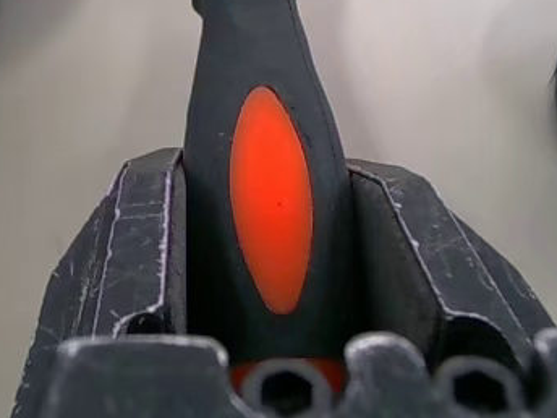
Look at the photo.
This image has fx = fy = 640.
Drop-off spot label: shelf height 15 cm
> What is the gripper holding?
A black-and-orange tool handle.
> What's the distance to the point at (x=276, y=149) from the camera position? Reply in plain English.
The camera is 8.3 cm from the point at (x=276, y=149).
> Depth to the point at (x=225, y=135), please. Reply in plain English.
The camera is 8.5 cm from the point at (x=225, y=135).
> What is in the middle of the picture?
It is a black handle with an orange oval inset, probably a screwdriver's.
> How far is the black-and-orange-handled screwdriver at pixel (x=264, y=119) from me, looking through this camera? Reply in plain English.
Looks like 8.6 cm.
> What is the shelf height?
The shelf height is 15 cm.
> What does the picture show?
A close-up of a black handle with an orange oval inset between the dark, worn jaws of a gripper, against a plain pale background.
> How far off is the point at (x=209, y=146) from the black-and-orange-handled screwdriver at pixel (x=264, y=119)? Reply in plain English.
approx 0.8 cm
